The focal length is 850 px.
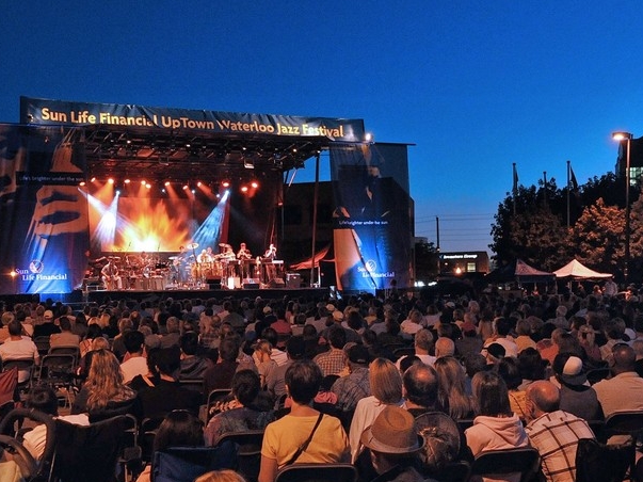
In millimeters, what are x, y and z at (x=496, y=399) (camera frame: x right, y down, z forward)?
(933, 847, 4626)

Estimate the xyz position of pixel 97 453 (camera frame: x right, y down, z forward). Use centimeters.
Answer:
(-133, 127, 505)

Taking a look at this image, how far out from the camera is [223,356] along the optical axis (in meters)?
7.48

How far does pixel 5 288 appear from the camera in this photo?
23916 mm

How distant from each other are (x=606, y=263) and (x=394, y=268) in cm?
1370

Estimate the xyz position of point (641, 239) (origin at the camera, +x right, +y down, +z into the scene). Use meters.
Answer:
(13.33, -0.07, 36.28)

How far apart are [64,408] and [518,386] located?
659 cm

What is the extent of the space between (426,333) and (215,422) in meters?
3.32

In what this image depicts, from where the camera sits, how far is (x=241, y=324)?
12282 millimetres

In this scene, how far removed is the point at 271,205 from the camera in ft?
107

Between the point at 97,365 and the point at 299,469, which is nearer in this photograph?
the point at 299,469

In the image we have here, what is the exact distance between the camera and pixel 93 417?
569 centimetres

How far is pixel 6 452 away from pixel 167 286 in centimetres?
2467

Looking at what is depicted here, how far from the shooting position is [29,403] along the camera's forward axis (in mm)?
5272

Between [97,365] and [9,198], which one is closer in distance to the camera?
[97,365]

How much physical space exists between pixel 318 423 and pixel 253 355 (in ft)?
15.5

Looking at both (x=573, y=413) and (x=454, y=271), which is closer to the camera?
(x=573, y=413)

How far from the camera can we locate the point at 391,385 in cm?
506

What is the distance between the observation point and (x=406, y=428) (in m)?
3.43

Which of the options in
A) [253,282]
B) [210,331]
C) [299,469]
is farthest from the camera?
[253,282]

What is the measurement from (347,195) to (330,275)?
25.3 ft

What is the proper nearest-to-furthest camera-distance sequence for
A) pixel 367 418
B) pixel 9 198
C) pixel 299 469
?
pixel 299 469 → pixel 367 418 → pixel 9 198

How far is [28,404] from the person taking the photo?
5330 millimetres
